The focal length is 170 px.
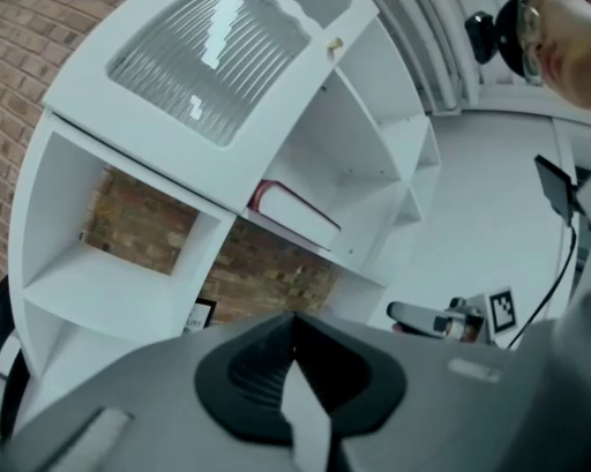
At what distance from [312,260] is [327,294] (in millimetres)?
226

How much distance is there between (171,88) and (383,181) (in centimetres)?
59.3

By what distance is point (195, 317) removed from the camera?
0.48 metres

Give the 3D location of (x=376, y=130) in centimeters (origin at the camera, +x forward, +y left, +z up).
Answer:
(35.6, -19.6, 25.0)

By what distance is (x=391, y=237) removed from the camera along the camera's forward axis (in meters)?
0.73

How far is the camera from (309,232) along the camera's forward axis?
0.29m

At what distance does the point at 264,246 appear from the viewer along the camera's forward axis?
0.64 metres

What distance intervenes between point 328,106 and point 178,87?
1.094 feet

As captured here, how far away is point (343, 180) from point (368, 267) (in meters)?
0.35

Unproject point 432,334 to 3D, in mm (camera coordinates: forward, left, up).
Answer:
(160, -160, -116)

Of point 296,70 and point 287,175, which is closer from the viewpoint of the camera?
point 296,70

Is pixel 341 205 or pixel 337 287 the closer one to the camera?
pixel 341 205

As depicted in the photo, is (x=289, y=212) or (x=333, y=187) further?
(x=333, y=187)

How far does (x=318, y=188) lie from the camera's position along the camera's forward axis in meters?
0.61

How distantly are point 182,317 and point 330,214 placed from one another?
0.56 meters

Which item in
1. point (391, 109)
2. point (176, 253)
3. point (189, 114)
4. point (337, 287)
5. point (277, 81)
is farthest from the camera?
point (337, 287)

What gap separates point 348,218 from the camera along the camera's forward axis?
58.5 centimetres

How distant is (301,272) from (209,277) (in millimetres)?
409

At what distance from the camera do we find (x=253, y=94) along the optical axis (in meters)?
0.19

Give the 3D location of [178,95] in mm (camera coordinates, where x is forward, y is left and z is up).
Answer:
(144, 136, 164)

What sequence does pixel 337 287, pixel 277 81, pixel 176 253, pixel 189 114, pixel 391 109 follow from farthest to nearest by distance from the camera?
pixel 337 287 > pixel 391 109 > pixel 176 253 > pixel 277 81 > pixel 189 114

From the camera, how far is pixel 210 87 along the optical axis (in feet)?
0.52

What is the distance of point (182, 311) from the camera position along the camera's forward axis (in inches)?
9.10
